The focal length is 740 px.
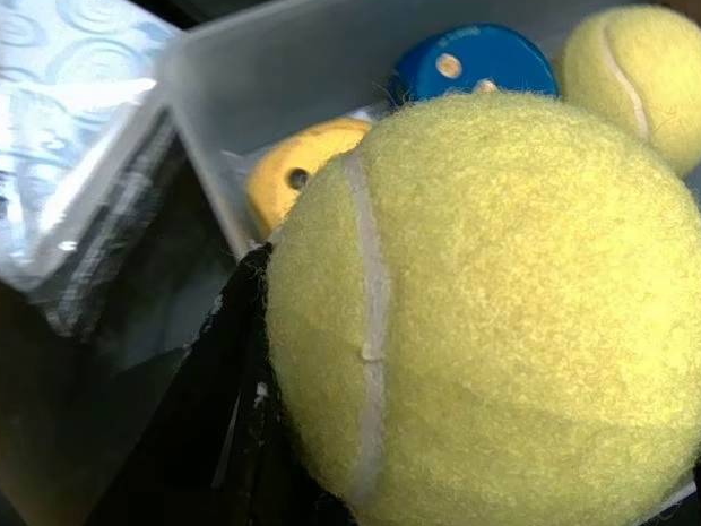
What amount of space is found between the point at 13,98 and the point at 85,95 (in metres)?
0.022

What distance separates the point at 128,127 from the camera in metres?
0.265

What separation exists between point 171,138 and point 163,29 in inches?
1.50

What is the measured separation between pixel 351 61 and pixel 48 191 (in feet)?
0.355

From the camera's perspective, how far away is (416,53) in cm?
25.0

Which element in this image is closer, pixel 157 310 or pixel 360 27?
pixel 360 27

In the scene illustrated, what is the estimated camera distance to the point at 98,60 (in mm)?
267

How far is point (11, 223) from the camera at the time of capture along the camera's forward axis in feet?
0.817

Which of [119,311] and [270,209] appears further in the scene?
[119,311]

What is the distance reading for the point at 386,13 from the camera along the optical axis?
0.239 metres

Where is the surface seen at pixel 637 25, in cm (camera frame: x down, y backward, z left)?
(-7.9, -24.2, -9.5)

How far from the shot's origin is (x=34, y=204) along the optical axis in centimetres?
25.2

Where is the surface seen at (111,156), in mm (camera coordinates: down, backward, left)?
(-36, -264, 82)

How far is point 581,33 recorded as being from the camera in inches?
9.82

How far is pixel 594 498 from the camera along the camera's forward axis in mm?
83

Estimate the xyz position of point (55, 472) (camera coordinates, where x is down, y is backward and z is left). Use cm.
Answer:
(7.2, -26.0, 10.1)

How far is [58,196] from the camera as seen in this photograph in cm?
25.5

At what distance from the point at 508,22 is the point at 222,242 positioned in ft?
0.434

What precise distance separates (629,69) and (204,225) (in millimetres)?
159

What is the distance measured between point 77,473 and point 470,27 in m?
0.203
